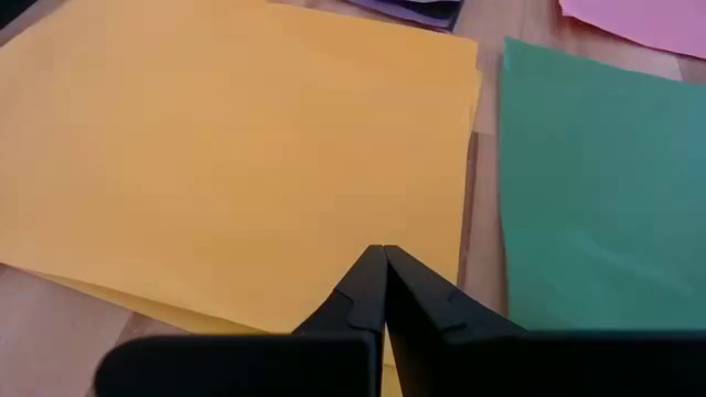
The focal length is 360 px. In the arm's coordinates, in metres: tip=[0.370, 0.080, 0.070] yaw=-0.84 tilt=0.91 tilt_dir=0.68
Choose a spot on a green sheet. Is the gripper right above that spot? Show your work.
Green sheet: pixel (603, 122)
Going straight down, the gripper lands at: (367, 323)
Error right in the image ≈ 0.175 m
Error up in the image ≈ 0.144 m
Image right, in the arm's axes = (cos(yaw), sin(yaw)) = (cos(-0.84), sin(-0.84)) = (0.667, -0.745)
Image up, in the arm's axes = (-sin(yaw), cos(yaw)) = (0.745, 0.667)
Move = error right × image right + error up × image up = 0.175 × (0.667, -0.745) + 0.144 × (0.745, 0.667) = (0.224, -0.034) m
Target = tip + move = (0.370, 0.080) + (0.224, -0.034) = (0.594, 0.046) m
Length of the move = √(0.224² + (-0.034)²) = 0.227 m
Lined up (within 0.02 m)? 0.227 ≥ 0.02, so no
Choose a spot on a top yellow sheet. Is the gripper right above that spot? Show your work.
Top yellow sheet: pixel (234, 136)
Going straight down, the gripper lands at: (367, 323)
Error right in the image ≈ -0.083 m
Error up in the image ≈ 0.110 m
Image right, in the arm's axes = (cos(yaw), sin(yaw)) = (cos(-0.84), sin(-0.84)) = (0.667, -0.745)
Image up, in the arm's axes = (-sin(yaw), cos(yaw)) = (0.745, 0.667)
Move = error right × image right + error up × image up = -0.083 × (0.667, -0.745) + 0.110 × (0.745, 0.667) = (0.027, 0.135) m
Target = tip + move = (0.370, 0.080) + (0.027, 0.135) = (0.397, 0.215) m
Length of the move = √(0.027² + 0.135²) = 0.138 m
Lined up (within 0.02 m)? 0.138 ≥ 0.02, so no
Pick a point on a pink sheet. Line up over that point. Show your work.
Pink sheet: pixel (663, 23)
Going straight down, the gripper lands at: (367, 323)
Error right in the image ≈ 0.278 m
Error up in the image ≈ 0.271 m
Image right, in the arm's axes = (cos(yaw), sin(yaw)) = (cos(-0.84), sin(-0.84)) = (0.667, -0.745)
Image up, in the arm's axes = (-sin(yaw), cos(yaw)) = (0.745, 0.667)
Move = error right × image right + error up × image up = 0.278 × (0.667, -0.745) + 0.271 × (0.745, 0.667) = (0.387, -0.026) m
Target = tip + move = (0.370, 0.080) + (0.387, -0.026) = (0.757, 0.054) m
Length of the move = √(0.387² + (-0.026)²) = 0.388 m
Lined up before the move (within 0.02 m)? 0.388 ≥ 0.02, so no
